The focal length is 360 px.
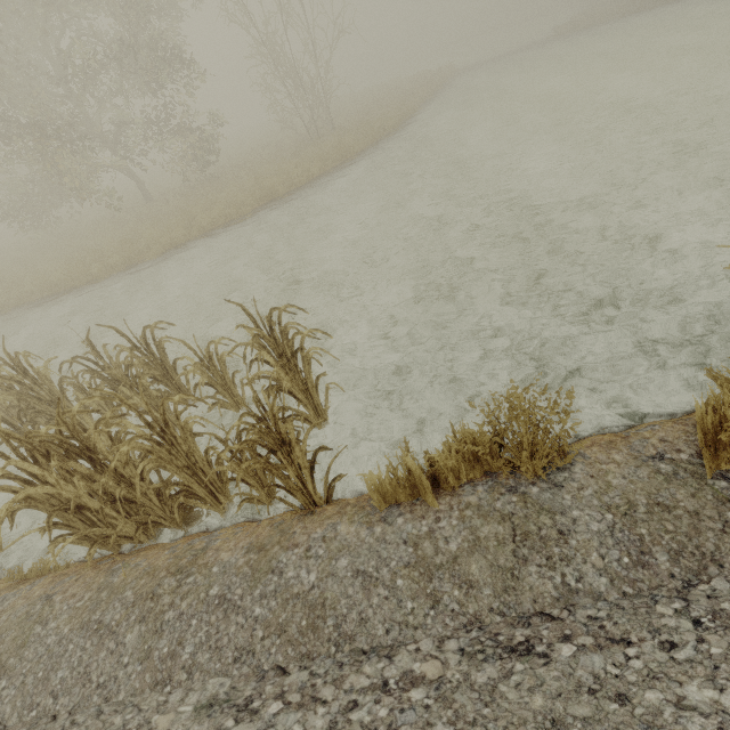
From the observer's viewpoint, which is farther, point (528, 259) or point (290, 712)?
point (528, 259)

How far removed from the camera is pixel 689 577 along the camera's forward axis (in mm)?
1986

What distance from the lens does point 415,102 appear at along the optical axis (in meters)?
22.7

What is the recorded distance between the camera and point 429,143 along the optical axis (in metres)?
14.5

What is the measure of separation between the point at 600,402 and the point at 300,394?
319 centimetres

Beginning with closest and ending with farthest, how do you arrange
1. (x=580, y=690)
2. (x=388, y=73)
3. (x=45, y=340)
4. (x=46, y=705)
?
1. (x=580, y=690)
2. (x=46, y=705)
3. (x=45, y=340)
4. (x=388, y=73)

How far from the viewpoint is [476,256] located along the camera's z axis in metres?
6.89

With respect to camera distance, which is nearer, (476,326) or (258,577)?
(258,577)

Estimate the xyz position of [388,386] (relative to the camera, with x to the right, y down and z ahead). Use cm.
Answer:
(32, 29, 496)

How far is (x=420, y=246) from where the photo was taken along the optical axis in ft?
25.8

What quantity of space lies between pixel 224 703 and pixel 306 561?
852 millimetres

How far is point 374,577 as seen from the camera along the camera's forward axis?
244 cm

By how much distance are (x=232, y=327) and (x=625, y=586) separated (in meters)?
7.27

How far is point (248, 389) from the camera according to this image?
19.2ft

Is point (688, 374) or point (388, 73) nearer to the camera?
point (688, 374)

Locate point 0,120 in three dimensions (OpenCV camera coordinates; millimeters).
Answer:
(-13182, -8850, 13203)

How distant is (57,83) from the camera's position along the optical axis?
46.3 feet

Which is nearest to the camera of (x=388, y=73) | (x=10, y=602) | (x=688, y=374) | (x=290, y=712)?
(x=290, y=712)

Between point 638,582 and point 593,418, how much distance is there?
1988 millimetres

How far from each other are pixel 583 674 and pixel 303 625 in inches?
61.9

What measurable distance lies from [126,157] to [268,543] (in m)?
19.0
